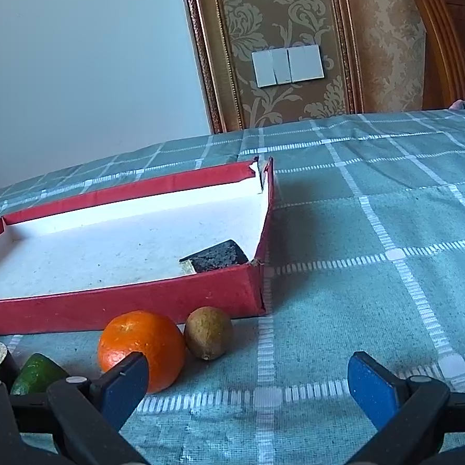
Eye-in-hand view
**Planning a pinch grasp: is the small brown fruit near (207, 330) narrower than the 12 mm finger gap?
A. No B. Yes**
A

